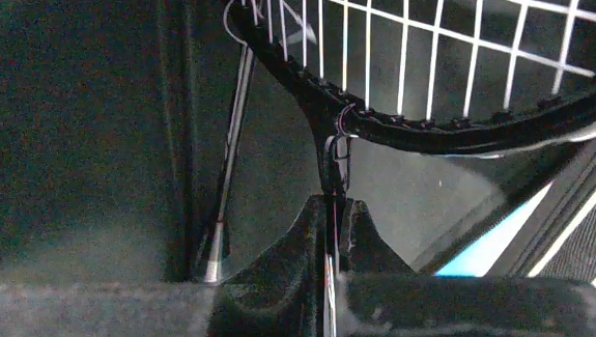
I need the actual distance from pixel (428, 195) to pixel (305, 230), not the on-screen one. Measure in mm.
123 mm
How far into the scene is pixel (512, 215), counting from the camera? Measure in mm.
Roughly 189 mm from the viewpoint.
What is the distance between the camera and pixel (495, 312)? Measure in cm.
3.1 cm from the camera.
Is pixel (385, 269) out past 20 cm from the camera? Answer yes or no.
no
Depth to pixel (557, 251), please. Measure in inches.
About 7.2 in.
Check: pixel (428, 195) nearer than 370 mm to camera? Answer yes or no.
yes
